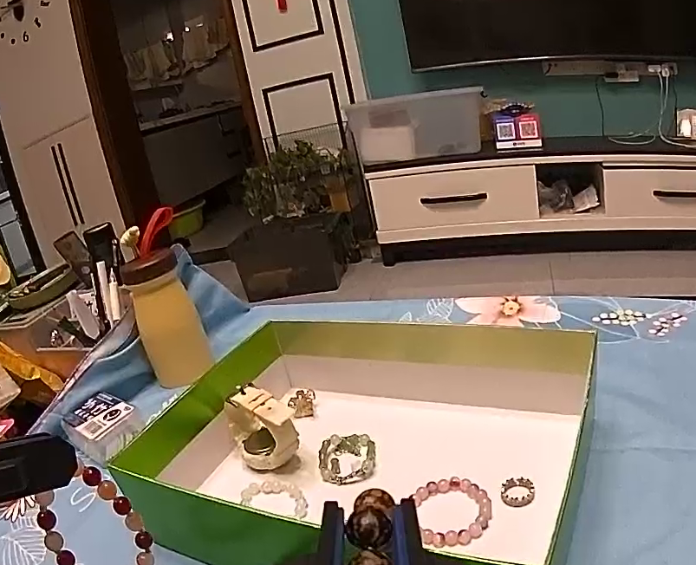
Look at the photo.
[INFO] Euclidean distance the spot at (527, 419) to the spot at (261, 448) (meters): 0.2
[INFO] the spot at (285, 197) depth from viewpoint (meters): 2.2
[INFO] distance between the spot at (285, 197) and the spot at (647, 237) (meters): 1.4
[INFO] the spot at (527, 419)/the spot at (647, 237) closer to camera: spot at (527, 419)
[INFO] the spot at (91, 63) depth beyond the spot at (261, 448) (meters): 2.0
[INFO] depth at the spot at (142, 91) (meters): 3.8
